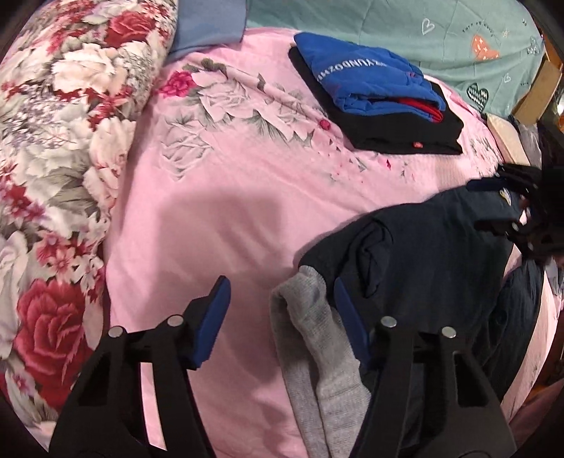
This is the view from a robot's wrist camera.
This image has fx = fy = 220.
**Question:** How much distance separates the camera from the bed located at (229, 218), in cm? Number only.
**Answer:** 16.8

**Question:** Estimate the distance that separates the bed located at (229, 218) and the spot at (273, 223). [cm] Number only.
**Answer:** 3.5

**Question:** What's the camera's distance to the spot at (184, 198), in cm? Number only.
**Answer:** 16.7

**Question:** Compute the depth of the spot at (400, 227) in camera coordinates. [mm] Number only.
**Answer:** 174

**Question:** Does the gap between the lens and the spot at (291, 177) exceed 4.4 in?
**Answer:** Yes

